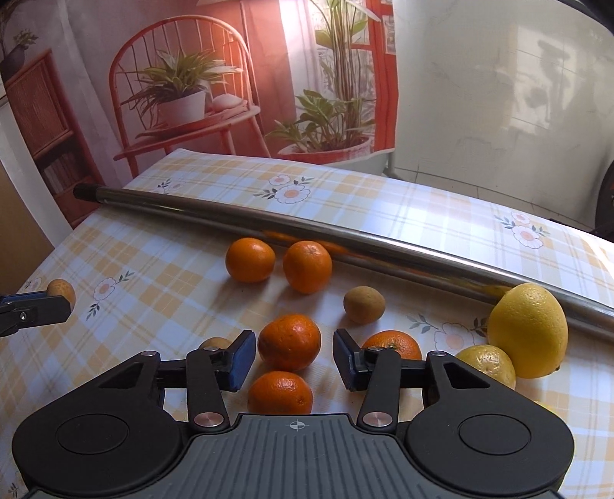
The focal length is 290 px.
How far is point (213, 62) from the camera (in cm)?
61.9
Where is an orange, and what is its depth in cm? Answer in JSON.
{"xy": [280, 394], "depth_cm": 14.0}
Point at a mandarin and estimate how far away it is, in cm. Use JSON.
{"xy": [250, 258], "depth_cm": 21.6}
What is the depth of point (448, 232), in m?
0.25
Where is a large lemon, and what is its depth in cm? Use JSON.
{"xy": [489, 359], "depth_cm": 11.8}
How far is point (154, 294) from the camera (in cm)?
24.0
